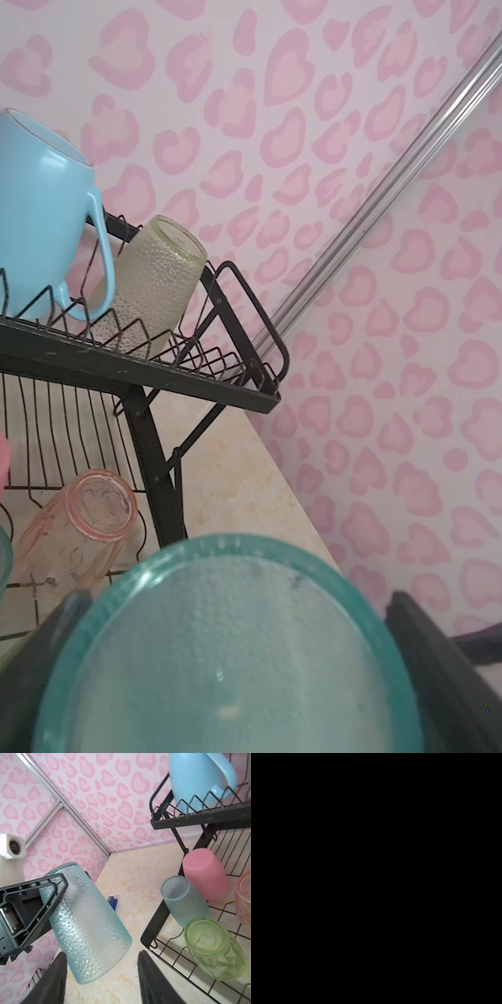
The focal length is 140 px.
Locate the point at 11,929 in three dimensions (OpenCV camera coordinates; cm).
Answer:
(-11.5, 4.9, 12.3)

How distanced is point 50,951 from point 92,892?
0.724 m

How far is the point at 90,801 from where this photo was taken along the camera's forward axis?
0.658m

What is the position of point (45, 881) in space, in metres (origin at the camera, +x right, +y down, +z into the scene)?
(-0.084, 0.003, 0.135)

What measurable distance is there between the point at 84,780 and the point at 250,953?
2.349ft

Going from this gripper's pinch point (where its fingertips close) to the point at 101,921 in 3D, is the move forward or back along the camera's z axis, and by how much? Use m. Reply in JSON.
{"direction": "forward", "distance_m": 0.055}

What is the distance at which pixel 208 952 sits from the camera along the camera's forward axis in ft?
0.801

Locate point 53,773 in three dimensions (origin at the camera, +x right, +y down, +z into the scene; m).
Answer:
(-0.339, -0.459, 0.606)

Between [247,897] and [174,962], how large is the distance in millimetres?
192

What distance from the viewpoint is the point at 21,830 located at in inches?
22.79

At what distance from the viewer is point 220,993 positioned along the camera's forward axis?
29.3 centimetres

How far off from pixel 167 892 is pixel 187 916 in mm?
63

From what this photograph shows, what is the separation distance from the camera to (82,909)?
0.145 meters

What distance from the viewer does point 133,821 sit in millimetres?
656

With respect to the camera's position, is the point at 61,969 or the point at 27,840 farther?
the point at 27,840

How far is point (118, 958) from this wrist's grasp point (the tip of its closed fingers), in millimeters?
51

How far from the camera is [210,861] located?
12.42 inches

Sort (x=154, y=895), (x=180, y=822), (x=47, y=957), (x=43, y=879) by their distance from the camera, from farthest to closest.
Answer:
(x=47, y=957) > (x=154, y=895) > (x=180, y=822) > (x=43, y=879)

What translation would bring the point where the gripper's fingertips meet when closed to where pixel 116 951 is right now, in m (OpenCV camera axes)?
(0.008, 0.017, 0.048)

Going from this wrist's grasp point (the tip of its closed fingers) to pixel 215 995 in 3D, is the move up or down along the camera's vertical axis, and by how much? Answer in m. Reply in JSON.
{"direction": "down", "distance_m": 0.155}

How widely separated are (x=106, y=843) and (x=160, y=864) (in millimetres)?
416

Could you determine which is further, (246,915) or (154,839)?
(154,839)

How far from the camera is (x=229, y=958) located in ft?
0.800

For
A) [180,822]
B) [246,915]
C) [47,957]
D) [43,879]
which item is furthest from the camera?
[47,957]

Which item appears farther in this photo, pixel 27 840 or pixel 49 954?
pixel 49 954

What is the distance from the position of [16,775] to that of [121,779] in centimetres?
48.4

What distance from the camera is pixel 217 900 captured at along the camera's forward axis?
37.4 centimetres
